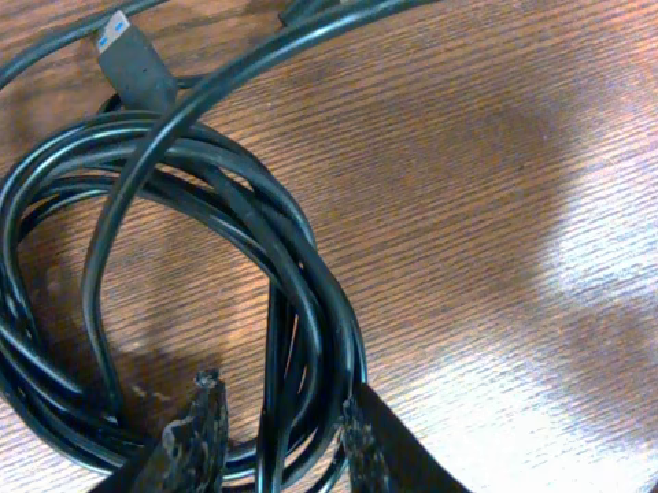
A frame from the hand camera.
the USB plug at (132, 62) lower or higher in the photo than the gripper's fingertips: higher
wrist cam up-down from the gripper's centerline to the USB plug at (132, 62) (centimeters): 6 up
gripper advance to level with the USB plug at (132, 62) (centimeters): 5
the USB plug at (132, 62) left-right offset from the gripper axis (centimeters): 4 to the left
